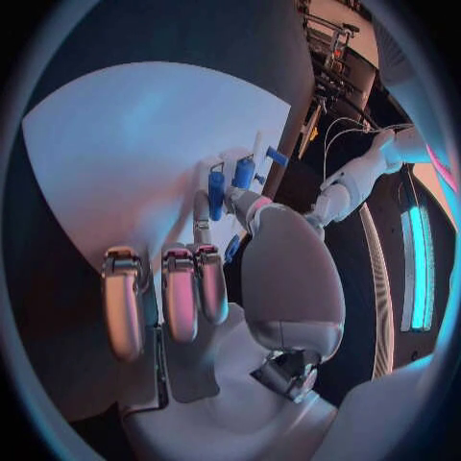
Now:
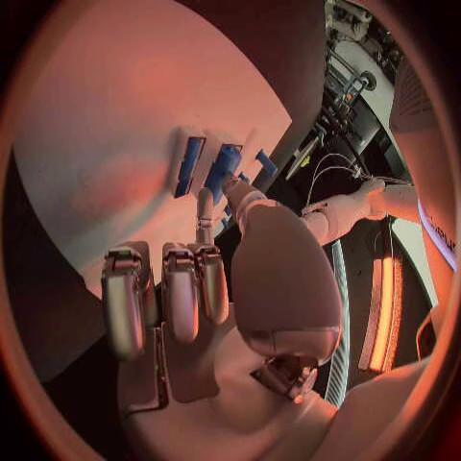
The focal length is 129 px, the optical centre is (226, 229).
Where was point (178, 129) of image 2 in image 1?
[198, 164]
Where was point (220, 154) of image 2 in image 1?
[237, 169]
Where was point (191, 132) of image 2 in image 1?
[211, 162]
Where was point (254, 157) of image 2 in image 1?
[265, 155]
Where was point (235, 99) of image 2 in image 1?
[237, 117]
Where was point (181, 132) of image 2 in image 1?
[203, 165]
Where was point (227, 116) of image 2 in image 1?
[233, 134]
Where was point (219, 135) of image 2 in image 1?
[233, 154]
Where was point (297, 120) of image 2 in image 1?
[295, 102]
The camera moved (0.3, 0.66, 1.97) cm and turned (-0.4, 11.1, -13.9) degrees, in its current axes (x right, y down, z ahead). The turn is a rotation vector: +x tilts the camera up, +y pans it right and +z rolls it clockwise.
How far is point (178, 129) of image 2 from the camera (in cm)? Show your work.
In image 1: (198, 164)
Lens distortion: too large to triangulate
Depth ~ 8.7 cm
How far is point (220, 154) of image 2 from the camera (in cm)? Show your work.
In image 1: (237, 169)
Lens distortion: too large to triangulate
Depth ~ 11.7 cm
